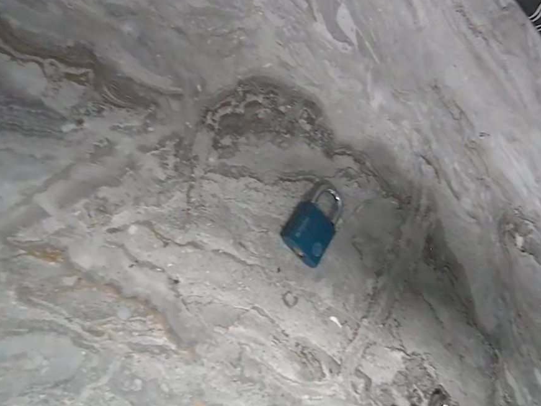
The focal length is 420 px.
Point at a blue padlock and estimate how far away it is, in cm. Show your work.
Pixel: (307, 234)
Endpoints: (294, 209), (334, 234)
Apparent size = sqrt((334 - 294)^2 + (234 - 209)^2) = 47 px
Actual size ≈ 3.7 cm
Depth = focal length * actual size / apparent size = 420 * 3.7 / 47 = 33.1 cm
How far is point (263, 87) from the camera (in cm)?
31.7
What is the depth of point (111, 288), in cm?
24.3
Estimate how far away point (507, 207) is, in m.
0.54
